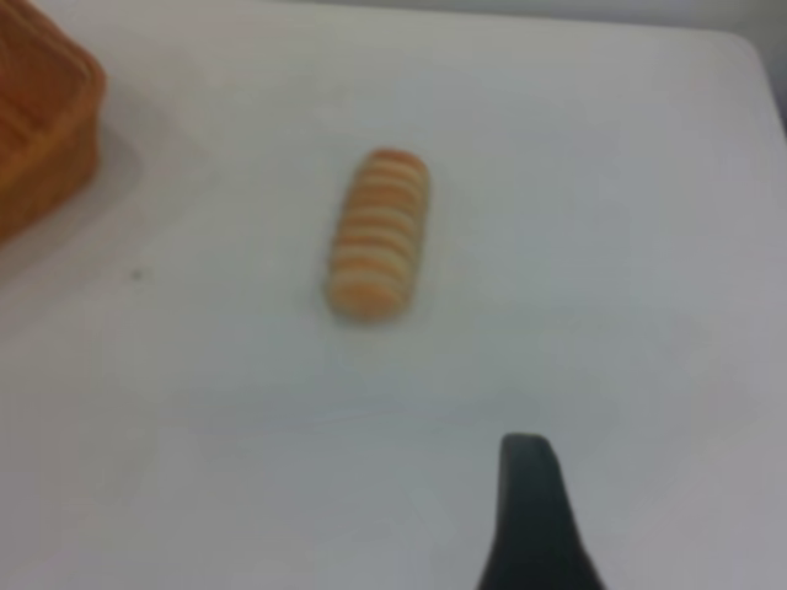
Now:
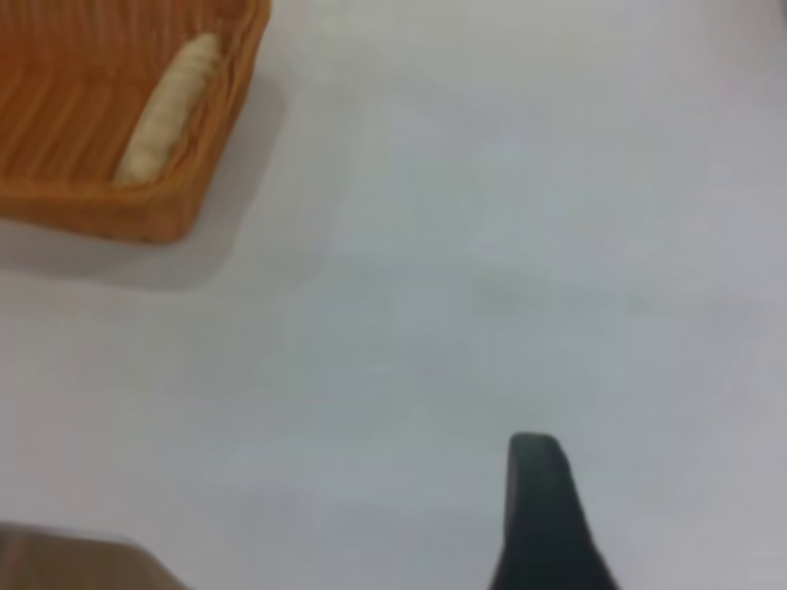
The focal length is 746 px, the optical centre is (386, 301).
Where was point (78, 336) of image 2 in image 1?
[88, 432]
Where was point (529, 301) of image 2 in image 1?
[529, 381]
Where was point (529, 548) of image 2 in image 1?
on the gripper
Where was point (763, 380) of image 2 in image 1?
[764, 454]
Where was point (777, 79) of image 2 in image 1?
[765, 145]
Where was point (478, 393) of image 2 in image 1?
[483, 478]
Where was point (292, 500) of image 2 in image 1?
out of view
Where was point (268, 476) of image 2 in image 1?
[277, 571]
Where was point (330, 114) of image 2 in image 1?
[329, 199]
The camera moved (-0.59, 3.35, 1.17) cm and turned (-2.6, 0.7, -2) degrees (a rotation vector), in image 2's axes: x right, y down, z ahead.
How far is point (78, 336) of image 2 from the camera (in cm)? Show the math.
Match in image 1: (88, 432)
Lens distortion: small
Corrected for the turn = (88, 432) rotated by (2.6, -0.7, 2) degrees = (76, 387)
Shift in y = 387 - 336 = 51 px
Pixels from centre = 387 - 301 = 86 px
Depth = (focal length * move down - pixels from centre * move ahead) / shift = (746 * 3.35 - 86 * 1.17) / 51 = (2499.1 - 100.62) / 51 = 2398.48 / 51 = 47.0 cm
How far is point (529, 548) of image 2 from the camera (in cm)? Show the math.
Match in image 1: it moves with the camera, so can't triangulate
Depth by eye: about 9.1 cm
